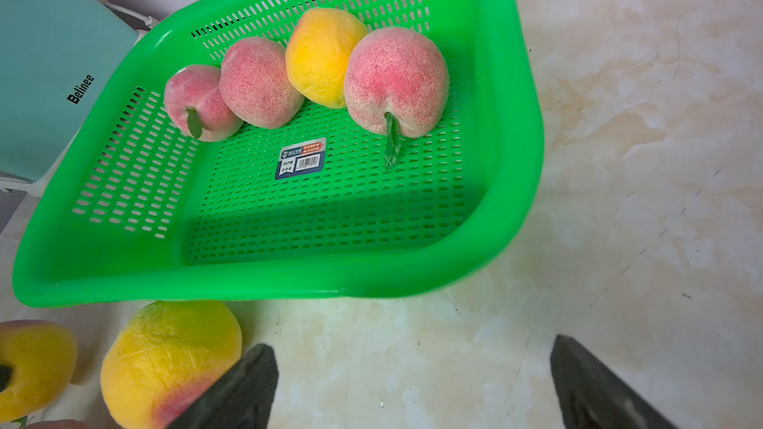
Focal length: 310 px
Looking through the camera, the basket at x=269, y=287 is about 146 millimetres away.
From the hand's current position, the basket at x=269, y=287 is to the left.
